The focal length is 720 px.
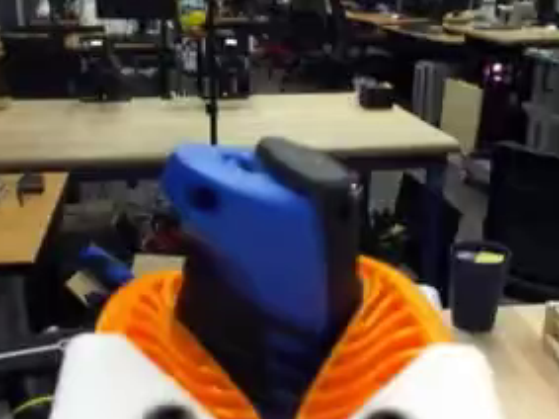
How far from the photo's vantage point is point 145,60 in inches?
140.85

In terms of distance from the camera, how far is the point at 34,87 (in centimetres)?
316.1

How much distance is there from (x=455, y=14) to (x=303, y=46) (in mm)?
1092

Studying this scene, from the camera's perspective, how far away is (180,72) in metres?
3.29

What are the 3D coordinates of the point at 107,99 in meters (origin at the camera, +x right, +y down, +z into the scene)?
(-0.627, -0.399, 2.628)

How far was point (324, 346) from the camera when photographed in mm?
158

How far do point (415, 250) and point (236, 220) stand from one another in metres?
2.13

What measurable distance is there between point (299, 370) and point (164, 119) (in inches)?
86.97

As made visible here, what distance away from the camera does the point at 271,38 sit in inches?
206.15

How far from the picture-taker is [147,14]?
3691 millimetres

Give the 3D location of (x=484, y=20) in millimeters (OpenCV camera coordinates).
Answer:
(1250, -1152, 4476)

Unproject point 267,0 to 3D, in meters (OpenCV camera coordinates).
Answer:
(-0.092, -1.547, 5.401)

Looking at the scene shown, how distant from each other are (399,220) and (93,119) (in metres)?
1.03

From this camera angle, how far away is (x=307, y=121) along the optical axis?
2.33m

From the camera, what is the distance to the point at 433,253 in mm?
2135

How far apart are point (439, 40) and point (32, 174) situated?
9.813 feet

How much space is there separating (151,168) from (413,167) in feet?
2.45

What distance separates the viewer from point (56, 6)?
13.547 ft
